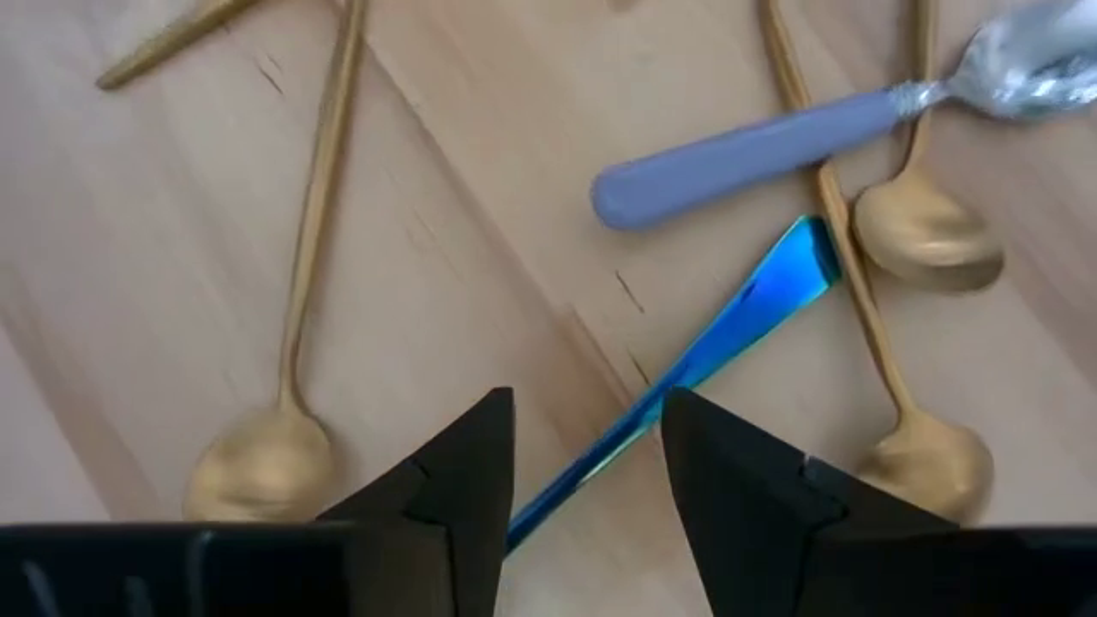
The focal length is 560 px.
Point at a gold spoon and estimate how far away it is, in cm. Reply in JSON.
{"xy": [931, 463], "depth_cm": 14.3}
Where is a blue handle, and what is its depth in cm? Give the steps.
Pixel: (648, 189)
Edge pixels: (594, 207), (898, 116)
Apparent size = √((898 - 594)² + (207 - 116)²) = 317 px
Real size ≈ 8.8 cm
Distance = focal length × real size / apparent size = 560 × 8.8 / 317 = 15.5 cm
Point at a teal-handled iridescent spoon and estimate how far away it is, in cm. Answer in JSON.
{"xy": [797, 273], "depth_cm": 15.6}
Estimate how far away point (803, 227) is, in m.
0.159
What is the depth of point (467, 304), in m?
0.162
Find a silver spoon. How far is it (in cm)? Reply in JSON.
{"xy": [1022, 77], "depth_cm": 15.4}
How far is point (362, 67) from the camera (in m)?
0.172
